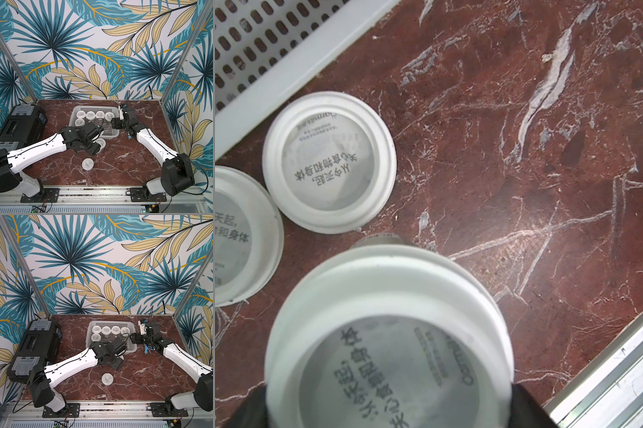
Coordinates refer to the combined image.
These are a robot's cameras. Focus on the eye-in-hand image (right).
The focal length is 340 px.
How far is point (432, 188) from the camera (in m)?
0.26
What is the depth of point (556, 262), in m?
0.27
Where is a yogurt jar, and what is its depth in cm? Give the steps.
Location: (391, 375)
Endpoints: (264, 377), (513, 377)
Apparent span = 513 - 264 = 249 px
Physical span ≈ 6.3 cm
Depth = focal length * physical span / apparent span = 340 * 6.3 / 249 = 8.6 cm
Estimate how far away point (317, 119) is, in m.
0.18
